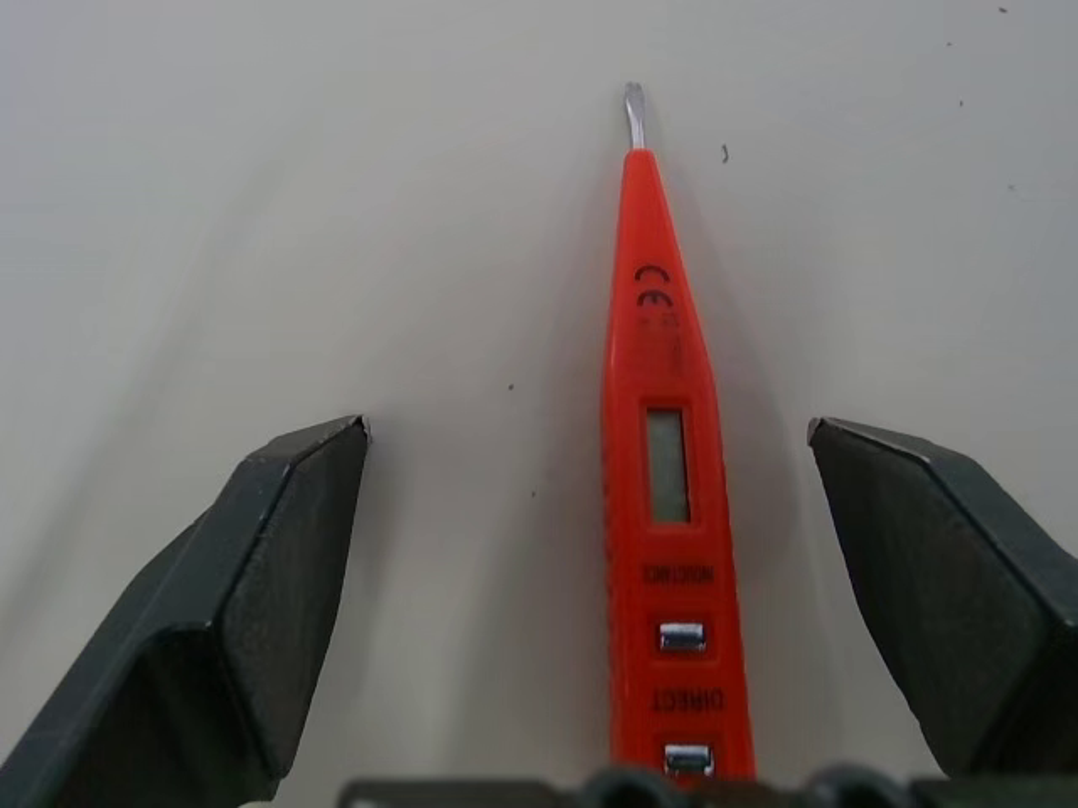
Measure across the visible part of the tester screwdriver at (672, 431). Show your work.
Physical size ≈ 1.6 cm
Endpoints: (603, 434), (719, 430)
Apparent size = sqrt((719 - 603)^2 + (434 - 430)^2) = 116 px
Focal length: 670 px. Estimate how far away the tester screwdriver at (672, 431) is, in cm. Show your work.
Depth = focal length * physical size / apparent size = 670 * 1.6 / 116 = 9.2 cm
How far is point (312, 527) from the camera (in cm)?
7.7
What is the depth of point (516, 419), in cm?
10.4
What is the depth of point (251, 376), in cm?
10.6
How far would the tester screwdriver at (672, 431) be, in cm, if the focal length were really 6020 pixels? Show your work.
Depth = focal length * physical size / apparent size = 6020 * 1.6 / 116 = 83.0 cm
